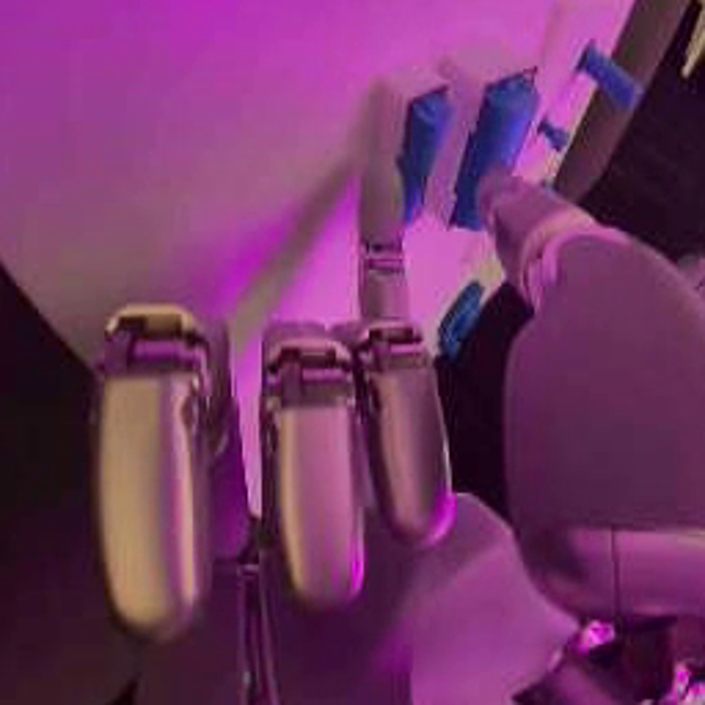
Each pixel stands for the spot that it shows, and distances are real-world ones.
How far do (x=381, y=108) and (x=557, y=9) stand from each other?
0.119 m

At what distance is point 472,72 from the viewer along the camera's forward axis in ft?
0.374

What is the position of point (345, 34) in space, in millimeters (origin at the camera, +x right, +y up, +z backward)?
(-5, 71, -90)

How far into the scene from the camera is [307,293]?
16.0 cm

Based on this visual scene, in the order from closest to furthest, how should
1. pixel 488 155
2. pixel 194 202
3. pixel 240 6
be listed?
pixel 240 6, pixel 194 202, pixel 488 155

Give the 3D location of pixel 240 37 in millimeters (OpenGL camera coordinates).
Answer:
(-29, 57, -74)

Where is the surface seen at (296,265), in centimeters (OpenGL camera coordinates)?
(-2.2, 2.6, -14.4)

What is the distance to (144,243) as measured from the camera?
92mm

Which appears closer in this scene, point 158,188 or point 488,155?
point 158,188

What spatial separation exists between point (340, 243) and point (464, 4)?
0.297 ft

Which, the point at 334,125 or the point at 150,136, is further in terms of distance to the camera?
the point at 334,125

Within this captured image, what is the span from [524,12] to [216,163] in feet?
0.464

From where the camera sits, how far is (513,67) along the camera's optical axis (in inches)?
4.76

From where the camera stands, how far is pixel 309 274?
0.502 ft

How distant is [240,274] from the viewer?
4.94 inches

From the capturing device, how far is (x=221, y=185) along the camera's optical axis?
0.099m

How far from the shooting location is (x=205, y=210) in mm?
100

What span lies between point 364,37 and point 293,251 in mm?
66

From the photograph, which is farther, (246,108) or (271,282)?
(271,282)

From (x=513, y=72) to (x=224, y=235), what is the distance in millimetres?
118

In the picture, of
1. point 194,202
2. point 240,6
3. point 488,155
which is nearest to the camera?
point 240,6

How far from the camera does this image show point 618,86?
0.531ft

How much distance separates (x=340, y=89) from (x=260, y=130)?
2.7 cm
